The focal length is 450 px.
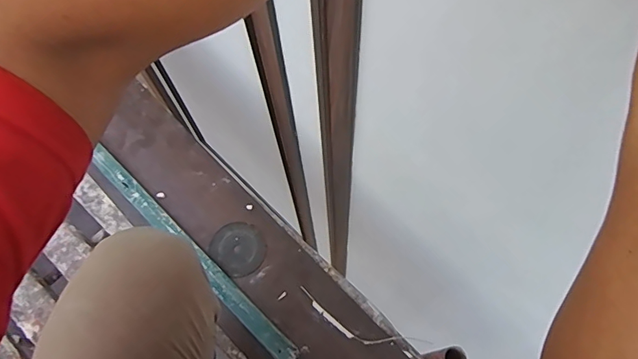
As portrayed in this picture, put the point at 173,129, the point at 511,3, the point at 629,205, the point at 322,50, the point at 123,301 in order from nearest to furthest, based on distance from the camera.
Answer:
the point at 629,205 < the point at 123,301 < the point at 322,50 < the point at 511,3 < the point at 173,129

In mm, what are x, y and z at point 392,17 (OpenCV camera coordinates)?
(148, -322, 897)

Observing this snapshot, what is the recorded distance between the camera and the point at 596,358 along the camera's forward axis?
0.24 m

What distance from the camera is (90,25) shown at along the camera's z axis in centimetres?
21.6

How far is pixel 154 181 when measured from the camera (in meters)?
0.89

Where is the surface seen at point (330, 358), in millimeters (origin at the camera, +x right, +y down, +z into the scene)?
(20, 304, 757)

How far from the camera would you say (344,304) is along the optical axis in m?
0.80

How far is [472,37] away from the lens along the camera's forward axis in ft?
2.89

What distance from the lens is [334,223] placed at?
4.251 ft

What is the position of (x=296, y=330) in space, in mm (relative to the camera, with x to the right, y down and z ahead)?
(-39, 262, 777)

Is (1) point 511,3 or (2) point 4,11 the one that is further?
(1) point 511,3

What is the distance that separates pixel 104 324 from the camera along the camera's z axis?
44.4 centimetres

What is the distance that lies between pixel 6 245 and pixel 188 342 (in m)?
0.30

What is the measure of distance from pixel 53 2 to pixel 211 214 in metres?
0.67

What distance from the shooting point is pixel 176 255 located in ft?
1.61

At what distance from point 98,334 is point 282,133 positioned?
35.11 inches

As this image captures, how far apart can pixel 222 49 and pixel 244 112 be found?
235 mm

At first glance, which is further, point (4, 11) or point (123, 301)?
point (123, 301)

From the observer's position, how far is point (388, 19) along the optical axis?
90.0 cm

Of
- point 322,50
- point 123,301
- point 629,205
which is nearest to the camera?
point 629,205

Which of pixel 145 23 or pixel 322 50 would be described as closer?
pixel 145 23

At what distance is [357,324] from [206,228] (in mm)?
328

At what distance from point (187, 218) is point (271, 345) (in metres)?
0.28
